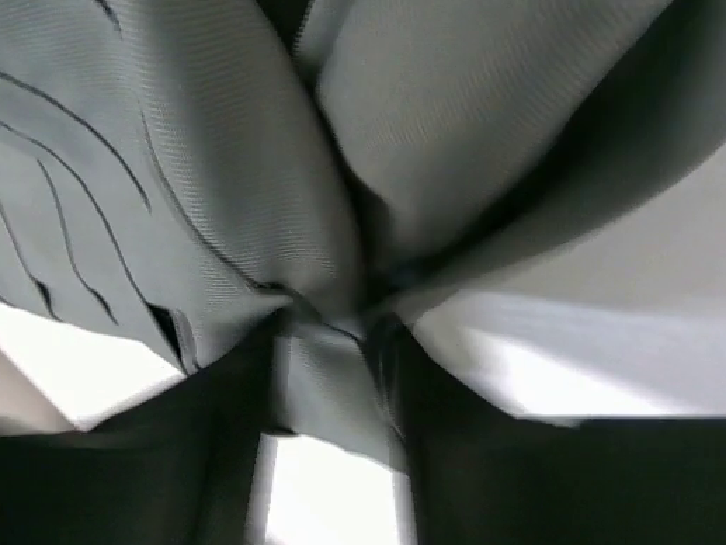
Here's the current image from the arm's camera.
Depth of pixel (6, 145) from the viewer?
About 18.0 centimetres from the camera.

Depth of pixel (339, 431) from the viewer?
About 17.0 centimetres from the camera.

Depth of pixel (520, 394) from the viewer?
About 16.0 centimetres from the camera.

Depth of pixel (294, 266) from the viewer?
About 12.0 centimetres from the camera.

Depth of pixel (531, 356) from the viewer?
About 14.6 centimetres from the camera.

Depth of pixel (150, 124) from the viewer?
About 10.4 centimetres from the camera.

